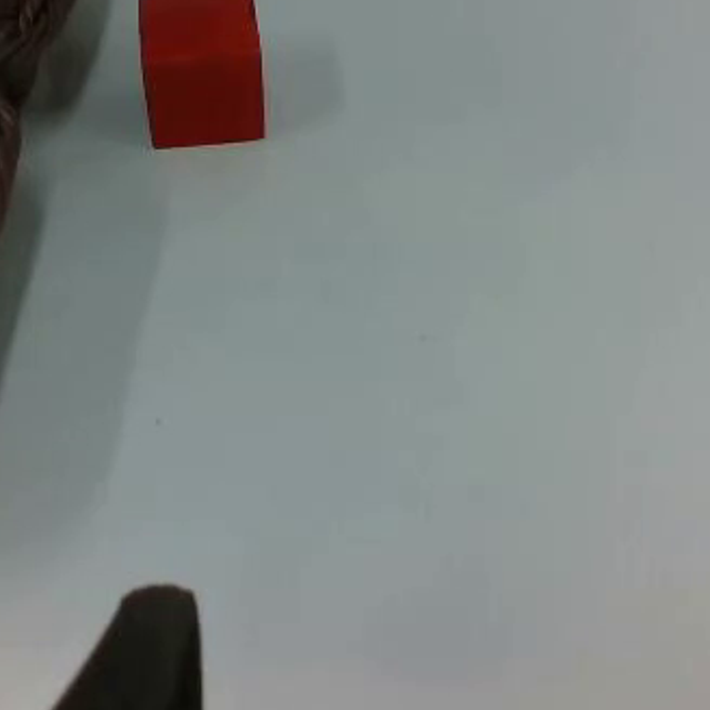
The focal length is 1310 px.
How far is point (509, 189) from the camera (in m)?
0.549
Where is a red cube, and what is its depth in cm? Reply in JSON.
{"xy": [200, 33], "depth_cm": 54.6}
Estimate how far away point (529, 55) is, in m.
0.604
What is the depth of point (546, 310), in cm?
50.6
